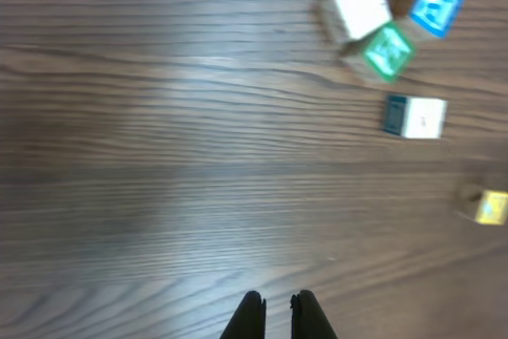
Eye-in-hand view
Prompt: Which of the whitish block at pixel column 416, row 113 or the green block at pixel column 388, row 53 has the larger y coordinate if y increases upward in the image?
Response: The green block

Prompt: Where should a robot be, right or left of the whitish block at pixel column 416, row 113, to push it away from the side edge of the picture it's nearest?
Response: Right

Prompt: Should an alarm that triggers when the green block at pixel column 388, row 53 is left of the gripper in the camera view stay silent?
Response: Yes

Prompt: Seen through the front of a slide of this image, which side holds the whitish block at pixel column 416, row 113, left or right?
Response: Right

